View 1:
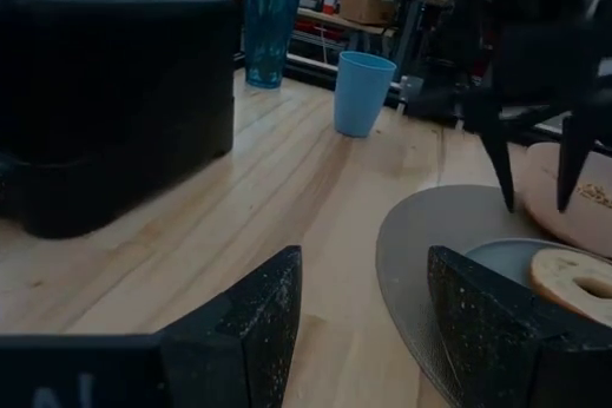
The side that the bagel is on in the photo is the right.
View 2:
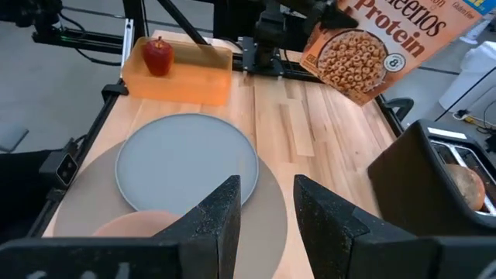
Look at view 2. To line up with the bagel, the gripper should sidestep right.
